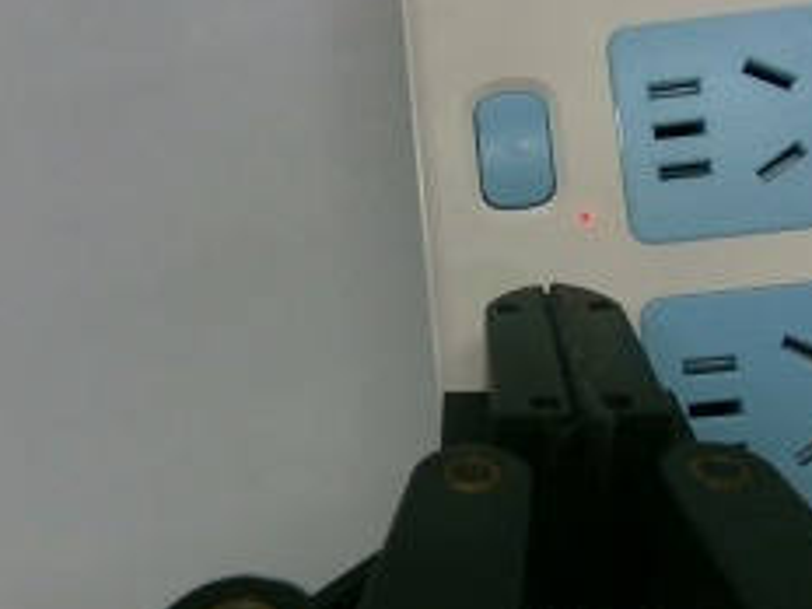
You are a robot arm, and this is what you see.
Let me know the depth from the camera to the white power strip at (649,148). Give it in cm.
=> 11.5 centimetres
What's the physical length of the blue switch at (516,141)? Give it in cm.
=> 1.8 centimetres
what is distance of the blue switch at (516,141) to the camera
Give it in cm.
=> 11.7 centimetres
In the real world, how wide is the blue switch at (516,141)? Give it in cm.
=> 1.1 centimetres
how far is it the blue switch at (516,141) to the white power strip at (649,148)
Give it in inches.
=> 0.8 inches
